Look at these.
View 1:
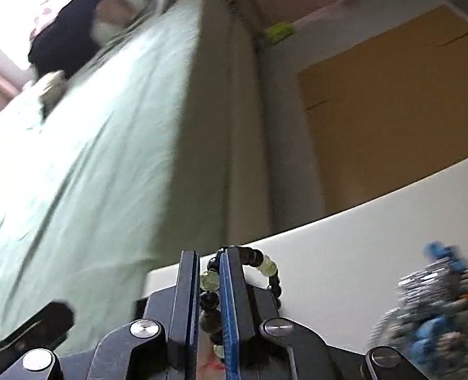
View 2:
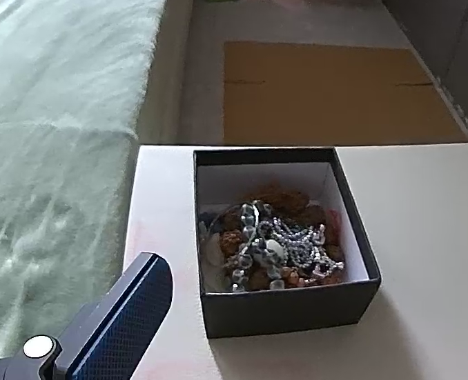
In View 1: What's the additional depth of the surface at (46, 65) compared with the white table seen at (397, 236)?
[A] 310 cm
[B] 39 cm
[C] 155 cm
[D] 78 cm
[C] 155 cm
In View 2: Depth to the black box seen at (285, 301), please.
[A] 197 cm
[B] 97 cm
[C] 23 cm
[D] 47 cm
[C] 23 cm
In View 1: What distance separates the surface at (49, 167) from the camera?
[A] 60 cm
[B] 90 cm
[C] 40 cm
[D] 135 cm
[B] 90 cm
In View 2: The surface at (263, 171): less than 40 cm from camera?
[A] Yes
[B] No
[A] Yes
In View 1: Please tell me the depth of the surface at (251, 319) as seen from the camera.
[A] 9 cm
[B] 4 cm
[A] 9 cm
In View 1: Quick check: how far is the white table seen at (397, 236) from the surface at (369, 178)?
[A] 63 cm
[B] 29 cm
[A] 63 cm
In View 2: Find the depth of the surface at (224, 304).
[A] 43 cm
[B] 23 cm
[B] 23 cm
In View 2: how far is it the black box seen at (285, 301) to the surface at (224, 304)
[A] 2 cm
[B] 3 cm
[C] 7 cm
[B] 3 cm
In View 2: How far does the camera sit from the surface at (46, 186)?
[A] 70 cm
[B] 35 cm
[B] 35 cm
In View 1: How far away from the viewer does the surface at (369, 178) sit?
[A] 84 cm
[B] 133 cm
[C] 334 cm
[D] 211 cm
[A] 84 cm
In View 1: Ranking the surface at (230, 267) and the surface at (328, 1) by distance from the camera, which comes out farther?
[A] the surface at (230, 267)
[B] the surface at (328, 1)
[B] the surface at (328, 1)
